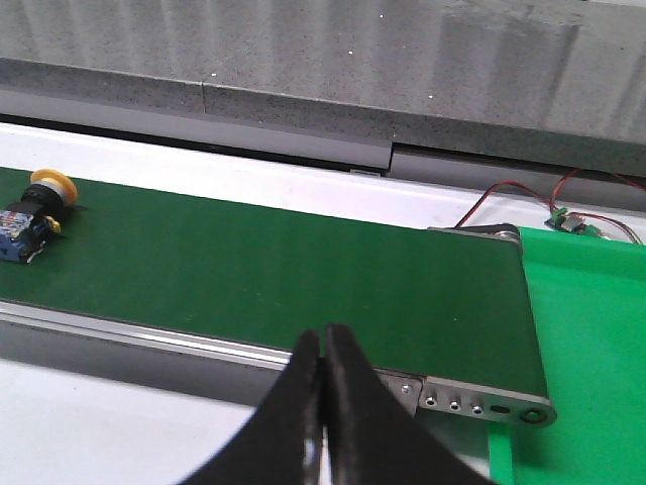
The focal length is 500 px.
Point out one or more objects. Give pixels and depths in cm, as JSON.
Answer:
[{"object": "bright green mat", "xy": [595, 354], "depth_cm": 41.5}]

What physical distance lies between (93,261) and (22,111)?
385mm

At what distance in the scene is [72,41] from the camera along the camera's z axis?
2.162 feet

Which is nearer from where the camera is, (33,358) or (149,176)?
(33,358)

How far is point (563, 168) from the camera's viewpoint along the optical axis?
0.571 metres

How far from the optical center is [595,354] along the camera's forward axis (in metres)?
0.415

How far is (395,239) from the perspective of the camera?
1.365 ft

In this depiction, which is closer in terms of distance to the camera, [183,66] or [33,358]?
[33,358]

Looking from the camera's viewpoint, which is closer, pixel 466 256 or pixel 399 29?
pixel 466 256

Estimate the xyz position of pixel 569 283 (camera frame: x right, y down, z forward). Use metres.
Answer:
(0.239, 0.050, 0.480)

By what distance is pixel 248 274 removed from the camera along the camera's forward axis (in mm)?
378

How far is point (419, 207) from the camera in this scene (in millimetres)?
572

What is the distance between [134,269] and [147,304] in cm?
3.9

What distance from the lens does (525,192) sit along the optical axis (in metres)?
0.592

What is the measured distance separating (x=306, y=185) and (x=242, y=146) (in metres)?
0.105

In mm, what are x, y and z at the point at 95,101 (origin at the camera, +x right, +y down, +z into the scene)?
(-276, -159, 616)

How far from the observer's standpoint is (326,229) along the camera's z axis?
1.388 feet

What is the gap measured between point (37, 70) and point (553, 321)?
2.059 ft
